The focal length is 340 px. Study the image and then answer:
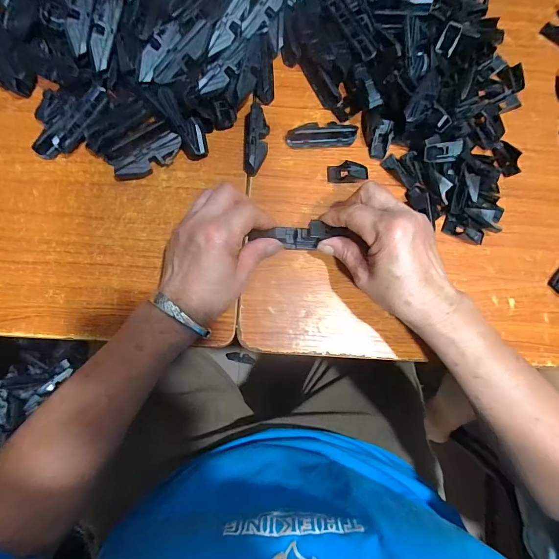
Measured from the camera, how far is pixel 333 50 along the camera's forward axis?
348 millimetres

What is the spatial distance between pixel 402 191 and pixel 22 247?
0.389m

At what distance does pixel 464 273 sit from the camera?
0.354m

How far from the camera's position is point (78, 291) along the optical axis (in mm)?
329

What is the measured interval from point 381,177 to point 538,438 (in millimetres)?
266

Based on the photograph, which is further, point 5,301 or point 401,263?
point 5,301

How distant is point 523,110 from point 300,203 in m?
0.287

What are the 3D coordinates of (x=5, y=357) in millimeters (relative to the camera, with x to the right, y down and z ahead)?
(-569, 162, 710)

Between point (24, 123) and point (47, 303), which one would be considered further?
point (24, 123)

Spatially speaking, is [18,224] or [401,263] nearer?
[401,263]

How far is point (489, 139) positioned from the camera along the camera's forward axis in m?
0.378

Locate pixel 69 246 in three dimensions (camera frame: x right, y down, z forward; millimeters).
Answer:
(-207, -32, 337)

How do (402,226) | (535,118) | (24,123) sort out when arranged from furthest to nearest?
(535,118) > (24,123) > (402,226)

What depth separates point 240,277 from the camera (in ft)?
0.970

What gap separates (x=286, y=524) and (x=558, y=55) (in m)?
0.576

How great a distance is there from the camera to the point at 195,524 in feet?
0.841

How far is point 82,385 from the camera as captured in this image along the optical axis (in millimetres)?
258

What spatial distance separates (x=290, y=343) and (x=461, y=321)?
147 mm

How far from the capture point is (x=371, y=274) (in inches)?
11.09

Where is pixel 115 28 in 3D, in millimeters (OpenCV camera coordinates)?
(-161, -246, 335)

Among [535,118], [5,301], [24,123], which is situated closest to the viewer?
[5,301]

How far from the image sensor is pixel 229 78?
33.8 cm

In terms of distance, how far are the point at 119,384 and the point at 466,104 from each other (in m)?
0.439
